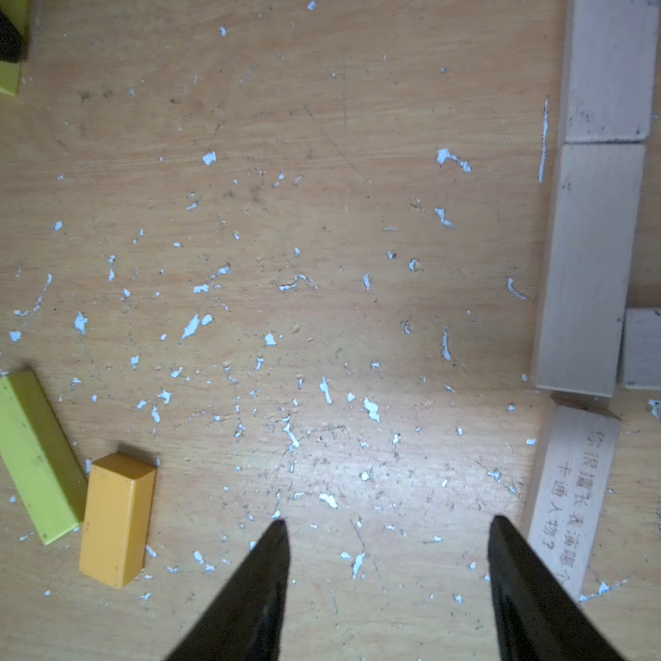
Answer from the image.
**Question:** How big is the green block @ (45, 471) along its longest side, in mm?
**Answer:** It's about 88 mm long.

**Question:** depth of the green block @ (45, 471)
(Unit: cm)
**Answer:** The depth is 20.5 cm.

